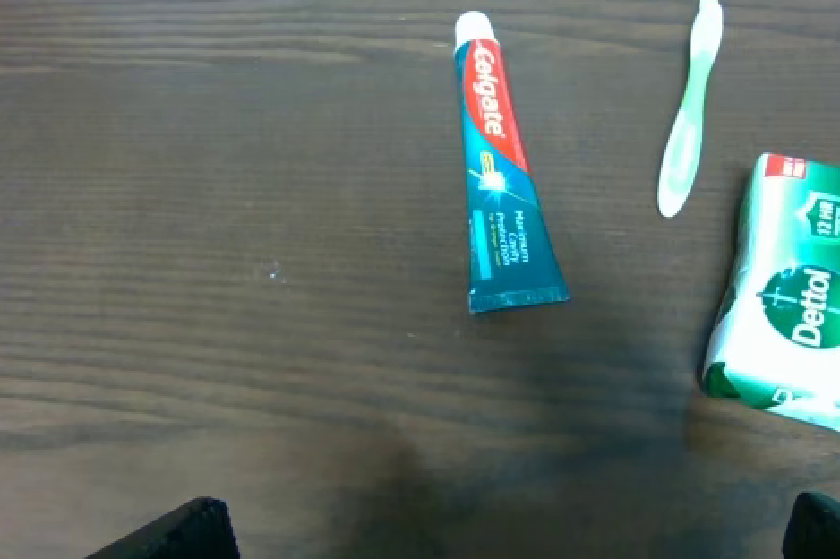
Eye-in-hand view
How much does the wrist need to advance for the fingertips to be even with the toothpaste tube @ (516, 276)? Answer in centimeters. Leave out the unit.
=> 11.8
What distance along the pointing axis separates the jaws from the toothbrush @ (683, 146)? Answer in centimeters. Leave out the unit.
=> 16.5
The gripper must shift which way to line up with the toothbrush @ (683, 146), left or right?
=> right
